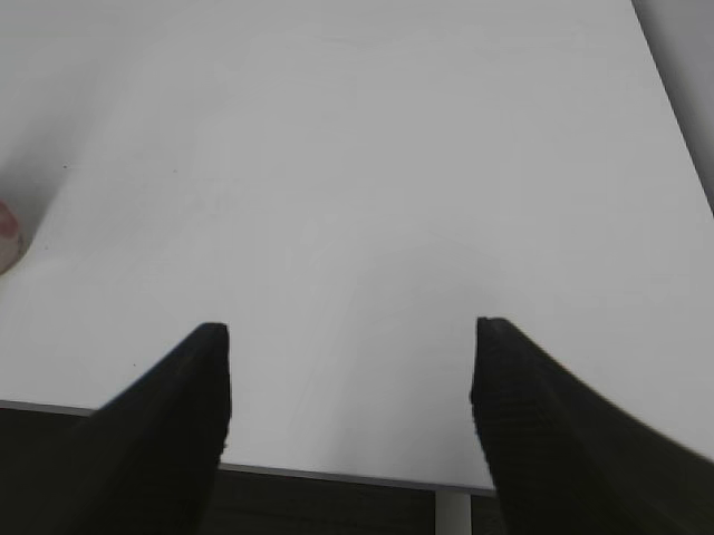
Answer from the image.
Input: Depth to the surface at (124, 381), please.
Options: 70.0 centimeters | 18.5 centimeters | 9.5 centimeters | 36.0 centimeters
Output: 36.0 centimeters
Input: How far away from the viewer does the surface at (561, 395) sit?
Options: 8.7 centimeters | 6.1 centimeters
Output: 8.7 centimeters
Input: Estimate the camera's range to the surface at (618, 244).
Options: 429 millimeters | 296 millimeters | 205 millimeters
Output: 429 millimeters
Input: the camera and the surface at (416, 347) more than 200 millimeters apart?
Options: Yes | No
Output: Yes
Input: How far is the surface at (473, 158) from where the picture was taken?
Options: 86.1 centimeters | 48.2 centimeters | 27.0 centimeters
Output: 48.2 centimeters
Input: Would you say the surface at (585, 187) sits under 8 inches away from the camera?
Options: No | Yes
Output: No
